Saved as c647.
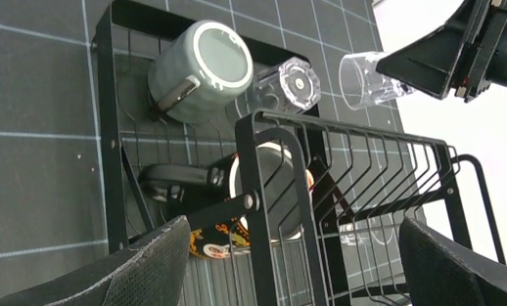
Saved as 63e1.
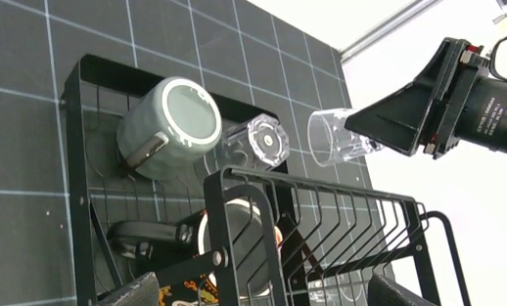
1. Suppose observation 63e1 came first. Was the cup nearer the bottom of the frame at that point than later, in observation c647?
yes
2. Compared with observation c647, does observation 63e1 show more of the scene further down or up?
up
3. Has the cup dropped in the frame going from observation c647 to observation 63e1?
yes
